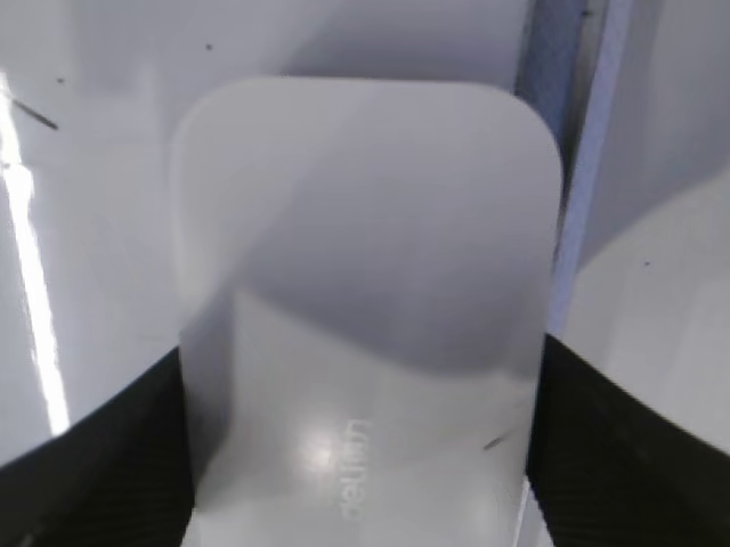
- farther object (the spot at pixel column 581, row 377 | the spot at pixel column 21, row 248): The spot at pixel column 21, row 248.
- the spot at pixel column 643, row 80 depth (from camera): 0.111 m.
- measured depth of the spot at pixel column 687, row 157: 0.116 m.
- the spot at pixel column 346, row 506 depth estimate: 0.099 m.
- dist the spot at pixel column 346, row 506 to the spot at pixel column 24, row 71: 0.102 m.
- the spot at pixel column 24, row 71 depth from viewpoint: 0.109 m.
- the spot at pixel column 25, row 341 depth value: 0.132 m.
